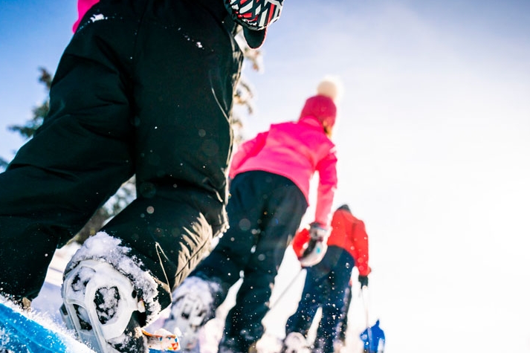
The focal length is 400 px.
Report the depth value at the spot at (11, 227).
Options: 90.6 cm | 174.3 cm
90.6 cm
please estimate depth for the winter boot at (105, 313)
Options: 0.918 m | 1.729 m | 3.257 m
0.918 m
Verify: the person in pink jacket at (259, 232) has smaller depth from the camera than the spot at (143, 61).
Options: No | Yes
No
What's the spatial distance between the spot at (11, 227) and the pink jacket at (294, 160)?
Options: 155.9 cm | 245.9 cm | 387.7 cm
155.9 cm
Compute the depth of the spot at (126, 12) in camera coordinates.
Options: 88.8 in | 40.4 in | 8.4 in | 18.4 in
40.4 in
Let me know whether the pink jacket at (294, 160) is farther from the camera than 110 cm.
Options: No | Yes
Yes
